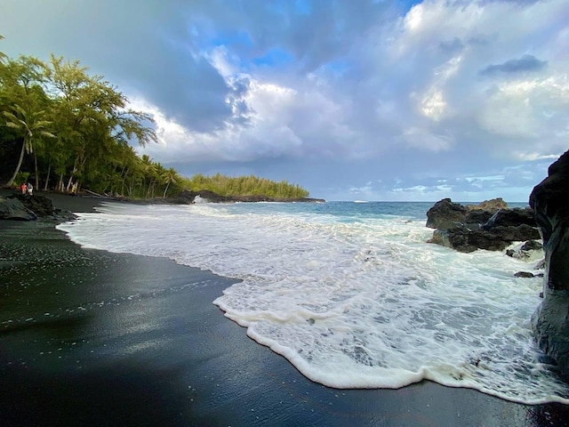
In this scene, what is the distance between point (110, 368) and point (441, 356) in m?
3.03

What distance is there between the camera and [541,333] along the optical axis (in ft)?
9.93

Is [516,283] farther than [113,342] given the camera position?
Yes

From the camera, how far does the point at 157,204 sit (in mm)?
40656

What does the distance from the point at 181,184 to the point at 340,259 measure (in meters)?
67.0

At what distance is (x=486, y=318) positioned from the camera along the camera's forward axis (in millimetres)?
3777

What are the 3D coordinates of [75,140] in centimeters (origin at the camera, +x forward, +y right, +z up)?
(2800, -2090, 723)

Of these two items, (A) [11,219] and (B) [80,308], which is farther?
(A) [11,219]

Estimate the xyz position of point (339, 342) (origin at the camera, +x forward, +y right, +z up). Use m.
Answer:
(2.95, 0.57, -1.36)

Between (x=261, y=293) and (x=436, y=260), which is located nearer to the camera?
(x=261, y=293)

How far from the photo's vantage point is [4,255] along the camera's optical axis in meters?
5.85

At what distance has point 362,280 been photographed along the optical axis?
536 centimetres

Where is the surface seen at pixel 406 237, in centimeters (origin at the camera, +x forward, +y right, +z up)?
(1162, 506, -101)

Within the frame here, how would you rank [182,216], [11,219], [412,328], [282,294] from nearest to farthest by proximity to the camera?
[412,328] → [282,294] → [11,219] → [182,216]

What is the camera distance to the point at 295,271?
19.1ft

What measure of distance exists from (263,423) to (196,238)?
801cm

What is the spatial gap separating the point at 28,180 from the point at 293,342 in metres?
37.6

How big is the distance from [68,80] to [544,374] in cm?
3738

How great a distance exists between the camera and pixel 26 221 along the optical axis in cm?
1146

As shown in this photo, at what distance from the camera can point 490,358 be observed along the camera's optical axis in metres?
2.78

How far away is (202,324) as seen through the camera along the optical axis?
3.26 metres

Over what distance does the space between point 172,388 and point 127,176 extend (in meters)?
54.2

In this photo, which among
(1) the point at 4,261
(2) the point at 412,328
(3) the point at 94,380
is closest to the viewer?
(3) the point at 94,380
